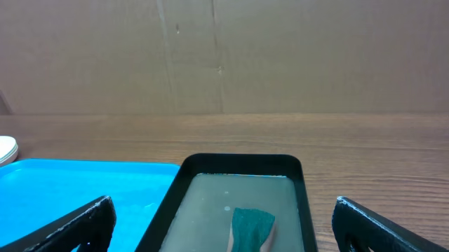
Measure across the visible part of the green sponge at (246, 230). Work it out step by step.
True size ≈ 5.4 cm
Endpoints: (230, 229), (273, 232)
Apparent size = √((273 − 230)² + (232 − 229)²) = 43 px
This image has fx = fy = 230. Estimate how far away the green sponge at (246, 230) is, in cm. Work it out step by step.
Depth = focal length × true size ÷ apparent size = 230 × 5.4 ÷ 43 = 28.9 cm
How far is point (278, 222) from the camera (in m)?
0.299
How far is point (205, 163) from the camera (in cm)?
39.9
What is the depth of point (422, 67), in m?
0.505
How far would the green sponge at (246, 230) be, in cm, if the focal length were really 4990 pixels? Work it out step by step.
Depth = focal length × true size ÷ apparent size = 4990 × 5.4 ÷ 43 = 626.7 cm
